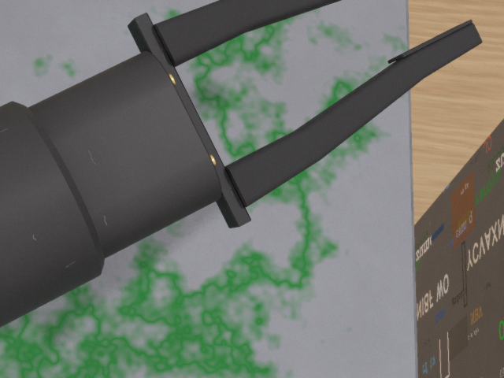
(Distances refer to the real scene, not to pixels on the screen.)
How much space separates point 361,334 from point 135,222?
219 millimetres

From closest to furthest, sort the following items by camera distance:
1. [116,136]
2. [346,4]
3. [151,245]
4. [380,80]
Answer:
1. [116,136]
2. [380,80]
3. [151,245]
4. [346,4]

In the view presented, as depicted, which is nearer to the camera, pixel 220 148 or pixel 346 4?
pixel 220 148

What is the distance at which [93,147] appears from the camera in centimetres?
54.3

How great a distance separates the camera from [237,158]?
0.758 meters

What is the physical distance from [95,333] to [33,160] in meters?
0.201

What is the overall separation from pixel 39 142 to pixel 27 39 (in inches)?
9.65

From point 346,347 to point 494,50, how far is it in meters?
1.023

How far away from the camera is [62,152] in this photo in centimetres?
54.0

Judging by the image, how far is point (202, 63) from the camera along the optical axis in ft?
2.544

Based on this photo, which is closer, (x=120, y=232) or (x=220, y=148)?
(x=120, y=232)

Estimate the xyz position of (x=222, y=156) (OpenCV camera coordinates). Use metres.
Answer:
(-0.015, -0.017, 0.757)

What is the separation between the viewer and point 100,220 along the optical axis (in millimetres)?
542

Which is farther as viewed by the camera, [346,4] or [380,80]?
[346,4]

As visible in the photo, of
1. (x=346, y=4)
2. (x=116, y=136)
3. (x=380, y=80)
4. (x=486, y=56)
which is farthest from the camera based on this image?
(x=486, y=56)

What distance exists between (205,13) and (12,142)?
9.3 centimetres

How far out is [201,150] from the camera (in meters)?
0.553

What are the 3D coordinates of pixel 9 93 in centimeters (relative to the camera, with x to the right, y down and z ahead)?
(-12.2, -4.8, 74.6)

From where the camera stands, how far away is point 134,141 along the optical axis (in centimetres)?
54.7

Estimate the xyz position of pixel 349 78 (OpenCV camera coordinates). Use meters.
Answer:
(0.052, -0.059, 0.790)

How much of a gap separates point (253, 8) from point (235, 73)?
0.207 meters

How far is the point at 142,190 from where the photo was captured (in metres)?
0.546

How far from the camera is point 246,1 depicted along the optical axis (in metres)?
0.570
